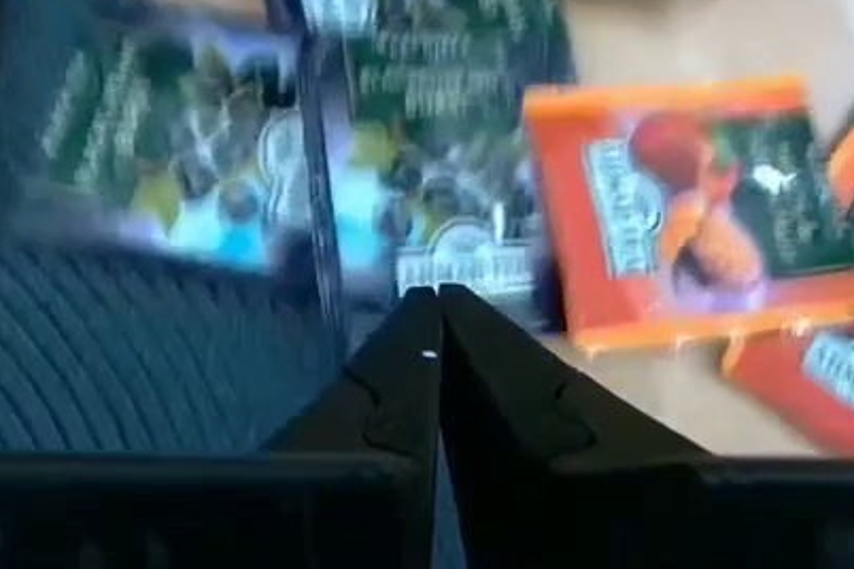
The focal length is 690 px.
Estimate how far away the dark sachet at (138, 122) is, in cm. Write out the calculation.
Physical size ≈ 6.0 cm
Edge pixels: (47, 108), (303, 149)
Size in pixels = √((303 - 47)² + (149 - 108)²) = 259 px
Depth = focal length · physical size / size in pixels = 690 · 6.0 / 259 = 16.0 cm
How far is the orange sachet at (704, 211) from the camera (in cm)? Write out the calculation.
Physical size ≈ 6.3 cm
Edge pixels: (689, 87), (720, 333)
Size in pixels = √((720 - 689)² + (333 - 87)²) = 248 px
Depth = focal length · physical size / size in pixels = 690 · 6.3 / 248 = 17.5 cm
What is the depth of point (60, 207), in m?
0.151
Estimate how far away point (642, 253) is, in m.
0.160
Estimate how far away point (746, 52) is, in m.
0.190
